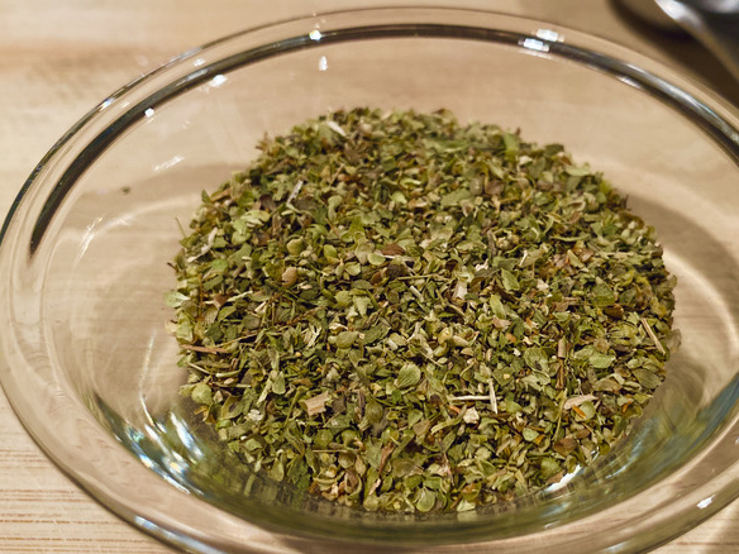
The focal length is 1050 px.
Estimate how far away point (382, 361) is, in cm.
10.7
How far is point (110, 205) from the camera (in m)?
0.119
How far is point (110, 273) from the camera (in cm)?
11.8
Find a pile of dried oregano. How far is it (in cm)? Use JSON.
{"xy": [420, 310], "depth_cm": 11.0}
